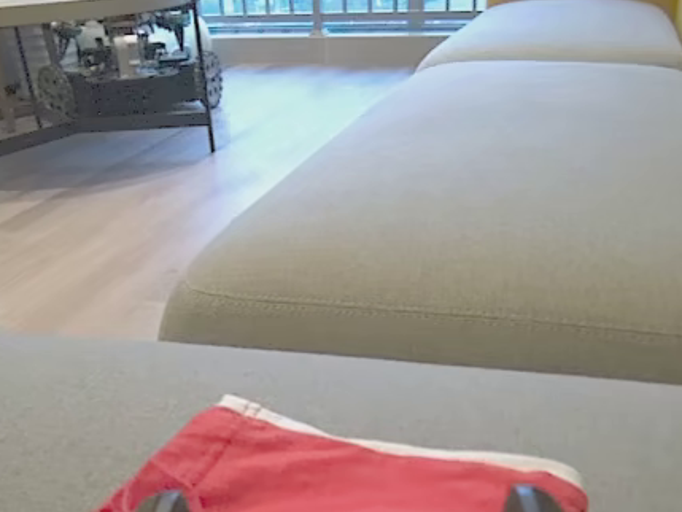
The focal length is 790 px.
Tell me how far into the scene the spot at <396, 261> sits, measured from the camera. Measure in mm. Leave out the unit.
701
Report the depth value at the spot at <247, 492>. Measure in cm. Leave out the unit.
27.1
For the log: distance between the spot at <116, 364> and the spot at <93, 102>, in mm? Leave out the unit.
2703
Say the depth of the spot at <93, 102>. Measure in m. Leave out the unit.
3.016
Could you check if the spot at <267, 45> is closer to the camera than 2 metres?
No
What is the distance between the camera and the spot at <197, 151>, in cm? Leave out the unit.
264.7
